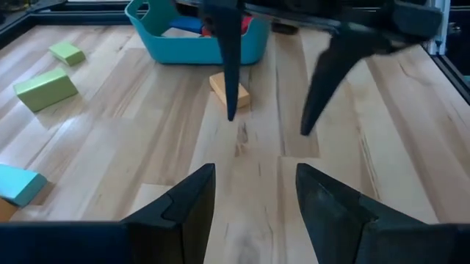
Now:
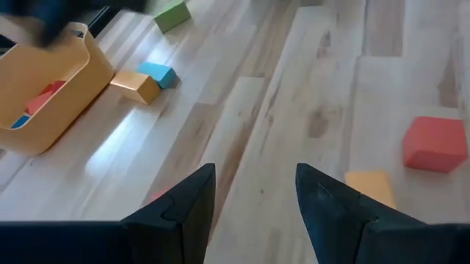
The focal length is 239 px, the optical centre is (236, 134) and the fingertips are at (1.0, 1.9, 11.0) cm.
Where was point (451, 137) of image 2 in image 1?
out of view
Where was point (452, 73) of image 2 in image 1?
[368, 178]
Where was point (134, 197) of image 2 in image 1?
out of view
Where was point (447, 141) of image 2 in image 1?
out of view
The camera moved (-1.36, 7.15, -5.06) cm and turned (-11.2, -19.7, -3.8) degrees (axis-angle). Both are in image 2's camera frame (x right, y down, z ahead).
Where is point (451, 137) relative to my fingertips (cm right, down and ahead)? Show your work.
In image 1: out of view, so can't triangulate
Estimated depth ≈ 16.7 cm
Right of the camera ≈ 15.2 cm
Down from the camera ≈ 0.2 cm
Offset = (right, down, depth) - fingertips = (15.2, 0.2, 16.7) - (1.0, 1.9, 11.0) = (14.2, -1.7, 5.7) cm
Between the fingers? no
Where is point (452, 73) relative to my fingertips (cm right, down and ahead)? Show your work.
In image 1: (368, 178)
Lens distortion: small
Without the rotation = (368, 178) rotated by (11.2, 19.7, 3.8) degrees = (498, 151)
Disparity in y = 151 - 73 = 78 px
Pixels from centre = 151 - 134 = 17 px
Depth = (focal length * move down - pixels from centre * move ahead) / disparity = (239 * 7.15 - 17 * (-5.06)) / 78 = (1708.85 - (-86.02)) / 78 = 1794.87 / 78 = 23.0 cm
Right of the camera ≈ 21.1 cm
Down from the camera ≈ -5.9 cm
Offset = (right, down, depth) - fingertips = (21.1, -5.9, 23.0) - (1.0, 1.9, 11.0) = (20.1, -7.8, 12.0) cm
Between the fingers? no
